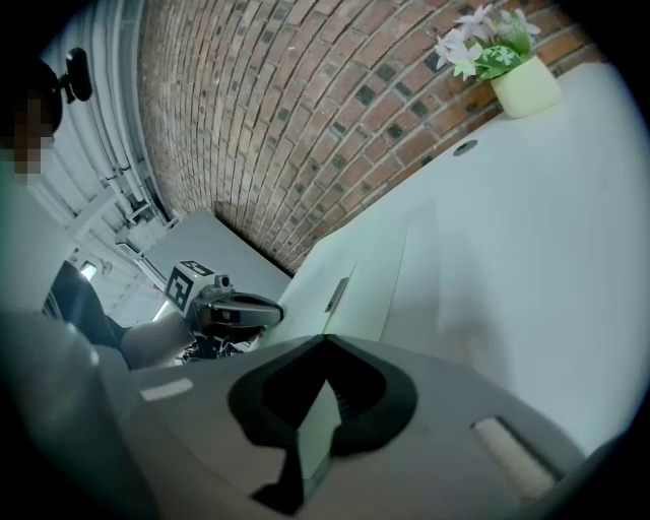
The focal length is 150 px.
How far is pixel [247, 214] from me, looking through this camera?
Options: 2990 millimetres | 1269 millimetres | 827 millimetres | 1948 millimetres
827 millimetres
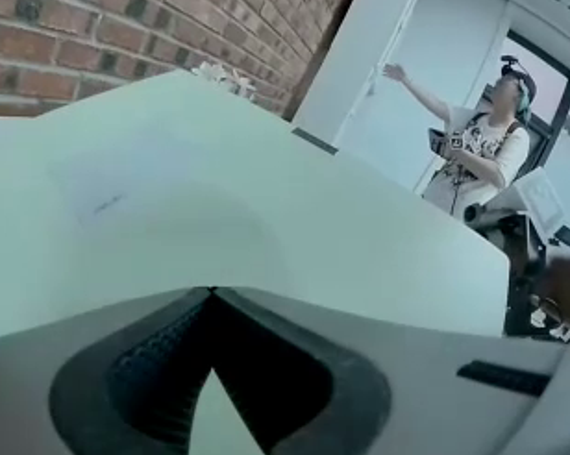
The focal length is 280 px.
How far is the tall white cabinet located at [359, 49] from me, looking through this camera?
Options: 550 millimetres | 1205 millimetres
1205 millimetres
